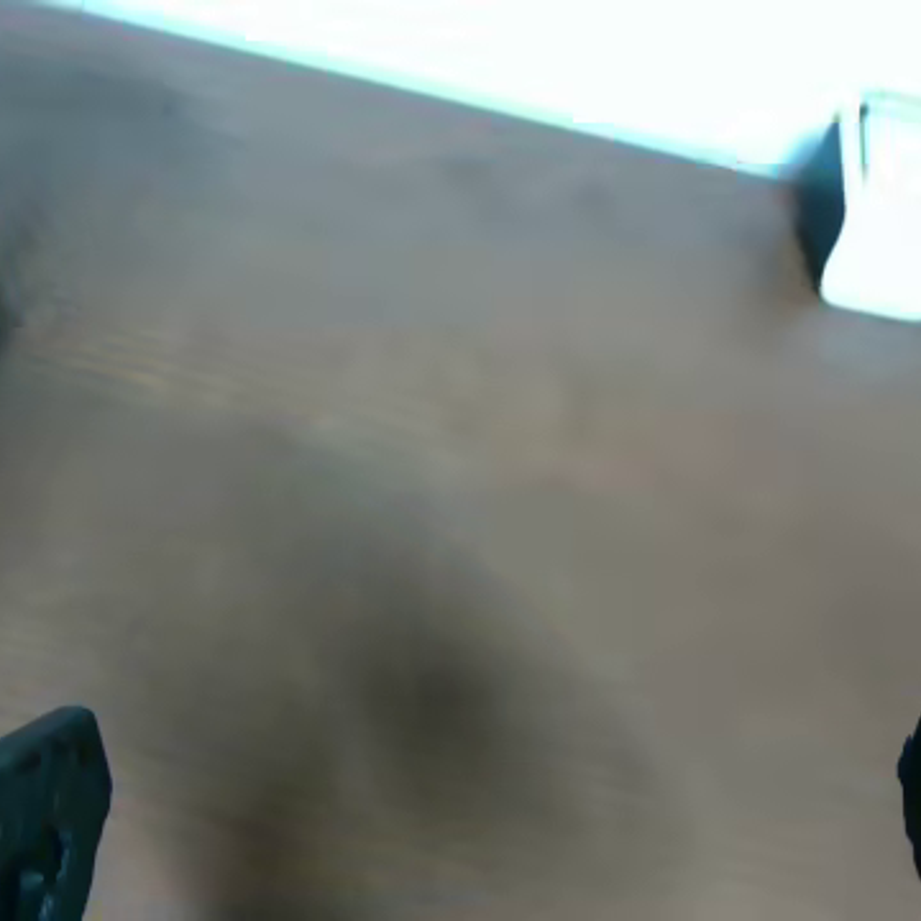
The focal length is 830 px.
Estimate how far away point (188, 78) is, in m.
0.562
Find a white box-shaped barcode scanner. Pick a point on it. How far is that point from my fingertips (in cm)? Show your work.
Where the fingertips would meet: at (489, 756), depth ≈ 9.5 cm
White box-shaped barcode scanner: at (886, 203), depth ≈ 49.4 cm
Ahead = object depth − fingertip depth = 49.4 − 9.5 = 39.9 cm
Right of the fingertips ≈ 23.3 cm
Down from the fingertips ≈ -18.9 cm
Straight-line distance = √(ahead² + right² + down²) = √(39.9² + 23.3² + (-18.9)²) = 49.9 cm
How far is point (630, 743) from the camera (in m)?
0.321
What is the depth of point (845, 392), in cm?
48.0
